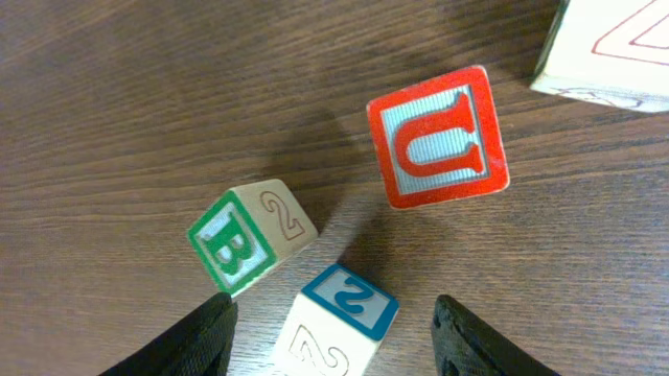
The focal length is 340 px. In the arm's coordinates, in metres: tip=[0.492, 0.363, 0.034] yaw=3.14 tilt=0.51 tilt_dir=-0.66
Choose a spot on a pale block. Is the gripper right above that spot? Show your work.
Pale block: pixel (342, 313)
Spot straight below the gripper: (373, 267)
Gap right in the image ≈ -0.002 m
Gap up in the image ≈ -0.007 m
Image right, in the arm's axes = (cos(yaw), sin(yaw)) = (cos(3.14), sin(3.14)) = (-1.000, 0.002)
Image up, in the arm's axes = (-sin(yaw), cos(yaw)) = (-0.002, -1.000)
Move = gap right · image right + gap up · image up = -0.002 · (-1.000, 0.002) + (-0.007) · (-0.002, -1.000) = (0.002, 0.007) m
Target = tip + move = (0.492, 0.363) + (0.002, 0.007) = (0.494, 0.370) m
Length of the move = √(0.002² + 0.007²) = 0.007 m
Lined up (within 0.02 m)? 0.007 < 0.02, so yes
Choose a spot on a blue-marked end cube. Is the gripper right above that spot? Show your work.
Blue-marked end cube: pixel (342, 292)
Spot straight below the gripper: (373, 267)
Gap right in the image ≈ -0.006 m
Gap up in the image ≈ -0.005 m
Image right, in the arm's axes = (cos(yaw), sin(yaw)) = (cos(3.14), sin(3.14)) = (-1.000, 0.002)
Image up, in the arm's axes = (-sin(yaw), cos(yaw)) = (-0.002, -1.000)
Move = gap right · image right + gap up · image up = -0.006 · (-1.000, 0.002) + (-0.005) · (-0.002, -1.000) = (0.006, 0.005) m
Target = tip + move = (0.492, 0.363) + (0.006, 0.005) = (0.498, 0.368) m
Length of the move = √(0.006² + 0.005²) = 0.008 m
Lined up (within 0.02 m)? 0.008 < 0.02, so yes
